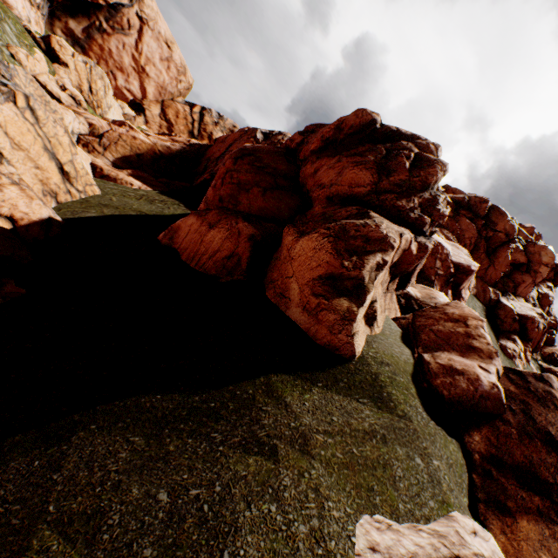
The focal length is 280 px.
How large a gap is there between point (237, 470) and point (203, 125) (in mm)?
64020

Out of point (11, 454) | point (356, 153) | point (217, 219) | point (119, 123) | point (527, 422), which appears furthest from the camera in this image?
point (119, 123)

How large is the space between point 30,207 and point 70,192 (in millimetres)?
5063

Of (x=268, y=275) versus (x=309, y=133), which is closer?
(x=268, y=275)

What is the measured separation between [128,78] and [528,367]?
7796cm

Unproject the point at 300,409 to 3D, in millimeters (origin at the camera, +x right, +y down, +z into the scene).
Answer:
(327, 1993, 4266)

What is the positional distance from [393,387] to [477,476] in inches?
63.8

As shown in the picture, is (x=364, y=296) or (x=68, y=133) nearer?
(x=364, y=296)

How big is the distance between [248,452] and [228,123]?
7213 centimetres

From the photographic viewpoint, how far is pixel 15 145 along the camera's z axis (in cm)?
1488

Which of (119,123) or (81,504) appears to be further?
(119,123)

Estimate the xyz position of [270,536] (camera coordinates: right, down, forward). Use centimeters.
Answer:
(-8, 251, 272)

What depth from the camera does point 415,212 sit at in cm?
870

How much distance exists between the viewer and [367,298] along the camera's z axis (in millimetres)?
6328

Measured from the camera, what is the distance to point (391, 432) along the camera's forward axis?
13.5 feet

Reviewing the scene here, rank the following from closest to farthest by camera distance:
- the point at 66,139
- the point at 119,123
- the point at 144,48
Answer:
the point at 66,139 < the point at 119,123 < the point at 144,48

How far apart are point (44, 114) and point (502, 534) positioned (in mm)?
25238

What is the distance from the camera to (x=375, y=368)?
540 cm

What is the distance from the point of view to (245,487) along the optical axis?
3.08 metres

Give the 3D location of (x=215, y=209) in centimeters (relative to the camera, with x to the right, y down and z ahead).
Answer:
(-261, -286, 1153)

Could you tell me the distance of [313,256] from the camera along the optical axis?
7008 mm

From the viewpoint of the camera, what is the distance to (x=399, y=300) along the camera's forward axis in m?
9.82

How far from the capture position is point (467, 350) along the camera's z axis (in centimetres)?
624
